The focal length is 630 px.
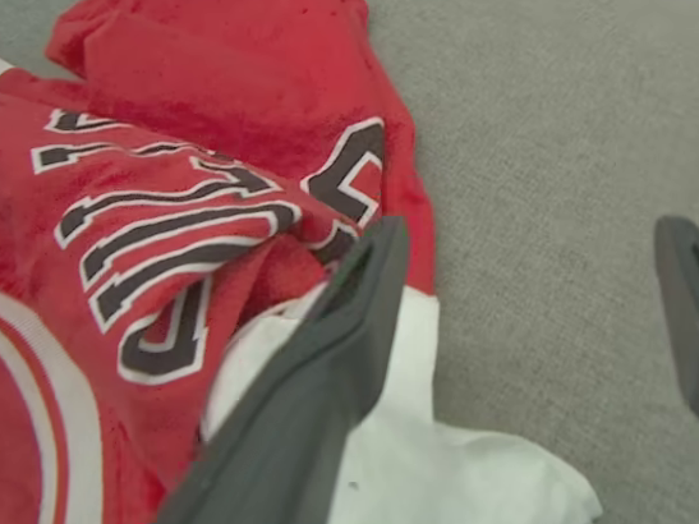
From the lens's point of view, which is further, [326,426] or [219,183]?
[219,183]

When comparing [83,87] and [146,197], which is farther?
[83,87]

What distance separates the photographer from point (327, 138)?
0.252 m

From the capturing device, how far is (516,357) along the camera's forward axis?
213 mm

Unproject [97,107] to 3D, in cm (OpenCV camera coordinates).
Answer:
(-8.7, -5.6, 24.7)

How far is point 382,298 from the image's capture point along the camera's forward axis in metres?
0.096

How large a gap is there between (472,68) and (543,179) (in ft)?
0.259

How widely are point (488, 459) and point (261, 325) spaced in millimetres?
71

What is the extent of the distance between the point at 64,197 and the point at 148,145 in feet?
0.109

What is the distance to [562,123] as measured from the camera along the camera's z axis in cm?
27.7

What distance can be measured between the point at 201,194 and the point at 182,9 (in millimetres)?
151

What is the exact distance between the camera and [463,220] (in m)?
0.247

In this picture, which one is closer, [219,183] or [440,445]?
[440,445]

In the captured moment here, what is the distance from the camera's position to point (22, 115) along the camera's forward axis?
0.228 meters

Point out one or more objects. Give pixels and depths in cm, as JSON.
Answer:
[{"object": "garment", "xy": [91, 220], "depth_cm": 19.2}]

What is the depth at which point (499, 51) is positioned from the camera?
31.0 cm

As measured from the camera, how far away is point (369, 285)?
0.096 m

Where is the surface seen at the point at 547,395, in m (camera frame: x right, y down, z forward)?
(0.065, 0.045, 0.204)
